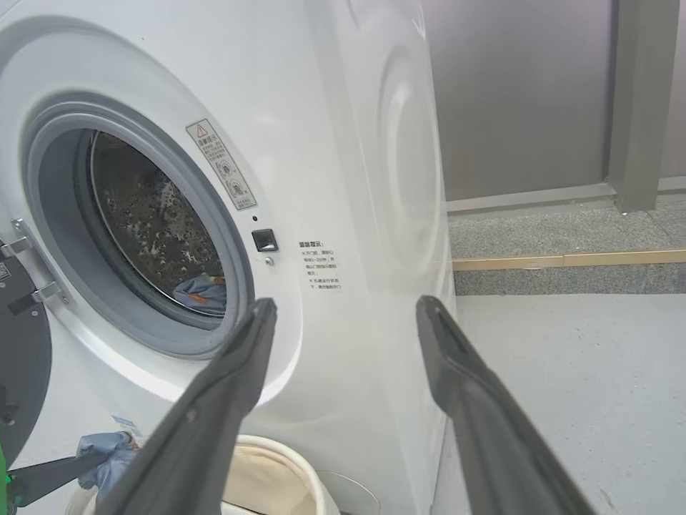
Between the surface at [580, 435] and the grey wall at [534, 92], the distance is 86.0 cm.
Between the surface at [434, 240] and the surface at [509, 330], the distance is 41.3 cm.
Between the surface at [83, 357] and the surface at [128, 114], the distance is 45.8 cm.
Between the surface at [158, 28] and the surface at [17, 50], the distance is 20.4 cm.
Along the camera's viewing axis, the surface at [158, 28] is 25.9 cm out.
